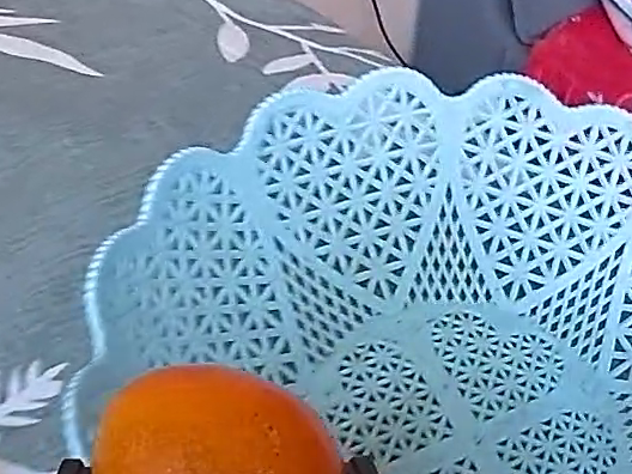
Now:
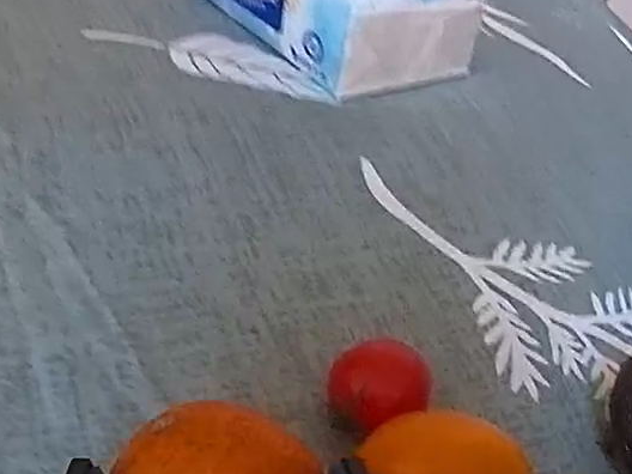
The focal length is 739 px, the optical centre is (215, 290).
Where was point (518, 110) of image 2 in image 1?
out of view
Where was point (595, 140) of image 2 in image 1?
[64, 157]
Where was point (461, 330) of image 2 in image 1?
out of view
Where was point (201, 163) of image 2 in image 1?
out of view
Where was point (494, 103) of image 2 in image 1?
out of view
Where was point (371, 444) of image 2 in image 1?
out of view
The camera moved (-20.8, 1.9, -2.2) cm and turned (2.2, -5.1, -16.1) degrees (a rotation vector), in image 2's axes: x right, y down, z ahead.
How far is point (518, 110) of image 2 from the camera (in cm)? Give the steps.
In image 1: out of view, so can't triangulate
Estimated depth: about 32.6 cm
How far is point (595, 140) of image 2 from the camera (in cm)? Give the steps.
In image 1: (64, 157)
Lens distortion: too large to triangulate
Estimated depth: about 32.6 cm
